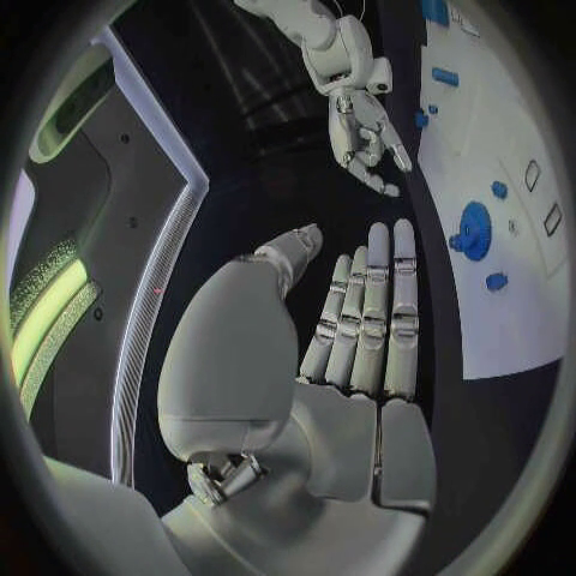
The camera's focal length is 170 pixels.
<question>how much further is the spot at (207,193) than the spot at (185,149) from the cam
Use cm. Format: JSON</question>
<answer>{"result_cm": 36.2}</answer>
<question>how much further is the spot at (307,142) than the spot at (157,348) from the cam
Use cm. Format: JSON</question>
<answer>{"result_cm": 32.9}</answer>
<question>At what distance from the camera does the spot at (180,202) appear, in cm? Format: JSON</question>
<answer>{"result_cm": 114.9}</answer>
